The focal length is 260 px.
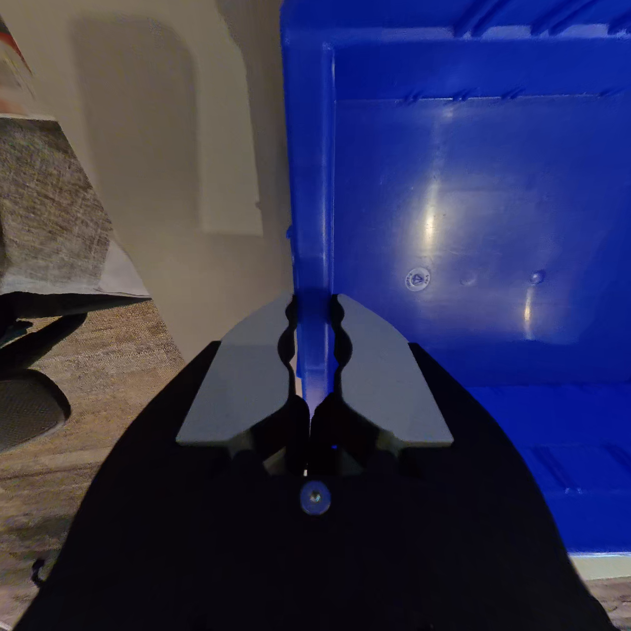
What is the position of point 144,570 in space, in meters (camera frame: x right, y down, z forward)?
(-0.027, 0.040, 0.041)

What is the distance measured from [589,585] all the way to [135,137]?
373.0cm

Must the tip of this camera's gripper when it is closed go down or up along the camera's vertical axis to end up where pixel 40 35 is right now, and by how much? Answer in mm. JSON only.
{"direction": "up", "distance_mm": 115}

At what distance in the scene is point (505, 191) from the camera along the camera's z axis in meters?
0.146

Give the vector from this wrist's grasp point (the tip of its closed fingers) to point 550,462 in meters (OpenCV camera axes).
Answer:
(0.143, 0.098, 0.016)

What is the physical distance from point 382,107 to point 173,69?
9.9cm

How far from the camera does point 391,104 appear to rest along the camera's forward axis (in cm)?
12.7

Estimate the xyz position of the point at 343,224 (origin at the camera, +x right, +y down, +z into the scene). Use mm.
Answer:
(16, -53, 153)

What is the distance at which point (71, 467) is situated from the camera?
139.3 centimetres

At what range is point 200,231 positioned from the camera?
15.6cm

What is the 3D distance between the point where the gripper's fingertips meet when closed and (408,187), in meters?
0.080

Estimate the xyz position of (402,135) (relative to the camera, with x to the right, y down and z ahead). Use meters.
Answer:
(0.044, -0.091, 0.133)

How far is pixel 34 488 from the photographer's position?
4.818 ft

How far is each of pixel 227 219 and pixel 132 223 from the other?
5.5 cm

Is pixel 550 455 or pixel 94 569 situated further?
pixel 550 455

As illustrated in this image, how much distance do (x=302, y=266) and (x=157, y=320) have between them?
1.069 m

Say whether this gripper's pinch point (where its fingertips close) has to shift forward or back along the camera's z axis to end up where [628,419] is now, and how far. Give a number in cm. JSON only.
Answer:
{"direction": "forward", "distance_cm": 3.5}

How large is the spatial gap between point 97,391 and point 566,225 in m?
1.550

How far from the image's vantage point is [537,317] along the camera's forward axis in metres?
0.183

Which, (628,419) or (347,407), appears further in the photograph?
(628,419)

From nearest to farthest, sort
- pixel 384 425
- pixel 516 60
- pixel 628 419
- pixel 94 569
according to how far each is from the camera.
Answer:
pixel 94 569 < pixel 384 425 < pixel 516 60 < pixel 628 419

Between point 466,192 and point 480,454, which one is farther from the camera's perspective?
point 466,192

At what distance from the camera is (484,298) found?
0.577 ft

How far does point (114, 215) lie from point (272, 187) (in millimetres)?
93

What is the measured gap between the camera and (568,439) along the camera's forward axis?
0.171 m

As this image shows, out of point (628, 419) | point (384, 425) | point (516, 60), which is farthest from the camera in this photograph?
point (628, 419)

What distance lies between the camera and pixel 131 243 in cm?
15.9
